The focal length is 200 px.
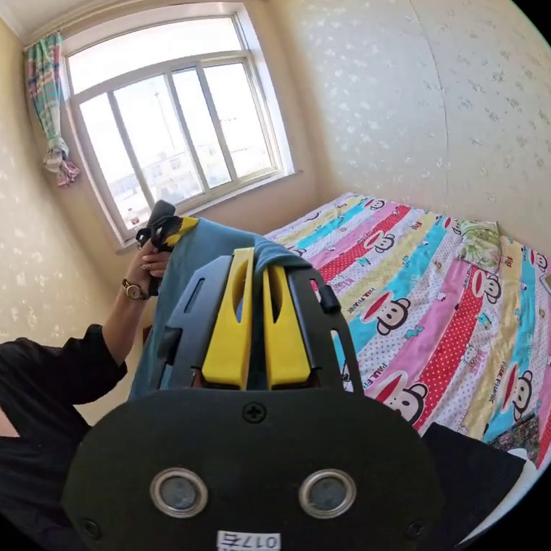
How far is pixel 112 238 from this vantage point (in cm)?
124.6

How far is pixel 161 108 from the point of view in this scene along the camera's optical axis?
1.166m

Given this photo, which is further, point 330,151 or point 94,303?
point 330,151

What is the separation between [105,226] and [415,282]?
79.37 inches

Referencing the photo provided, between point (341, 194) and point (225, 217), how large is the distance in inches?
45.79

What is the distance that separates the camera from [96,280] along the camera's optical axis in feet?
3.843

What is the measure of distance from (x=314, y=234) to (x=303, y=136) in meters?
1.202

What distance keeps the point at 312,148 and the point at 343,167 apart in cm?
42.6

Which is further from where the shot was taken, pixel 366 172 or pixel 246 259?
pixel 366 172

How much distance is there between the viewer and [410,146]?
1.065m

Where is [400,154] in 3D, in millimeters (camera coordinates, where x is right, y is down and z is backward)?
(944, -845, -1165)

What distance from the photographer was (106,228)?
1185 millimetres

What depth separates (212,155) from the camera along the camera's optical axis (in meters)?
1.594

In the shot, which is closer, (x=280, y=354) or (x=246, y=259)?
(x=280, y=354)

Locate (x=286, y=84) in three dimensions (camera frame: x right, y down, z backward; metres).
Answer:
(0.175, -1.837, -1.427)

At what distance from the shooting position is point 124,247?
1311 mm

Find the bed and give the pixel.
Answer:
(457,307)

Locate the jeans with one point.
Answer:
[196, 257]

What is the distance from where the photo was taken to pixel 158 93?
1.088 meters
